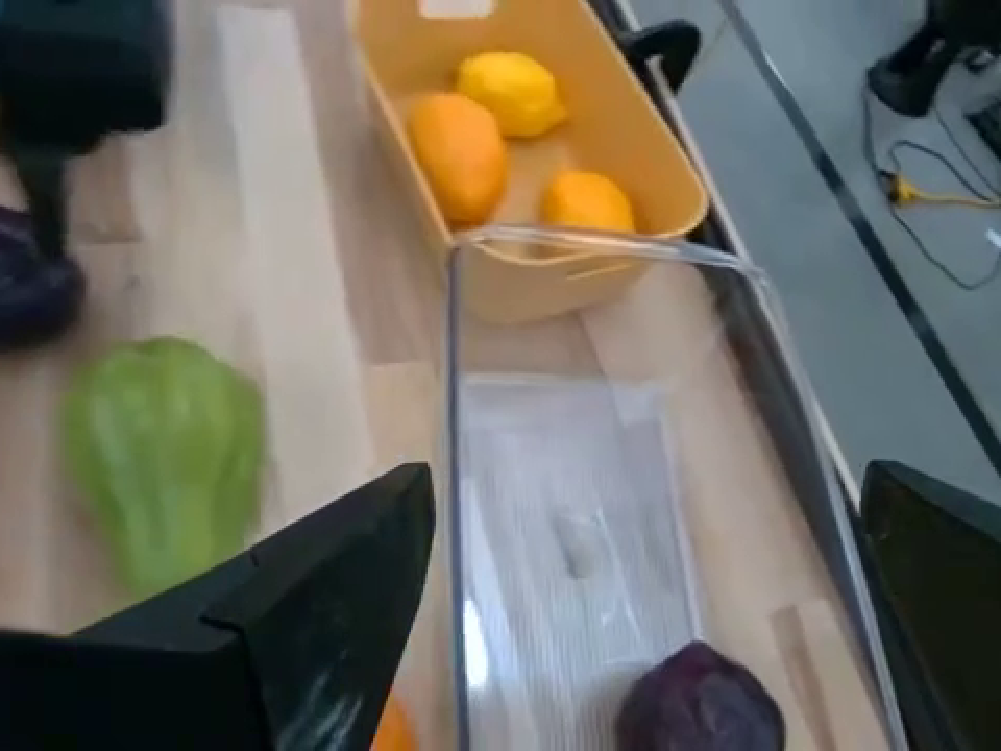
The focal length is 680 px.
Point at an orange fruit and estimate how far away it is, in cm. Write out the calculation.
Position in the image: (455, 134)
Endpoints: (436, 94), (490, 214)
Size in the image = sqrt((490 - 436)^2 + (214 - 94)^2) = 132 px
Actual size: about 7.4 cm
Distance = focal length * actual size / size in the image = 680 * 7.4 / 132 = 38.1 cm
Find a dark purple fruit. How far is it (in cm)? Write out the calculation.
Position in the image: (699, 708)
Endpoints: (626, 696), (770, 696)
Size in the image = 770 - 626 = 144 px
Actual size: about 6.1 cm
Distance = focal length * actual size / size in the image = 680 * 6.1 / 144 = 28.8 cm
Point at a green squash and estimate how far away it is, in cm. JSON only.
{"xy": [163, 407], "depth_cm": 25.5}
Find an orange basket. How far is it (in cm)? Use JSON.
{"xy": [528, 284], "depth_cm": 33.7}
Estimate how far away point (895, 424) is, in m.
1.62
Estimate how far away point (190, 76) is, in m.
0.40
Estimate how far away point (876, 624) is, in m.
0.37
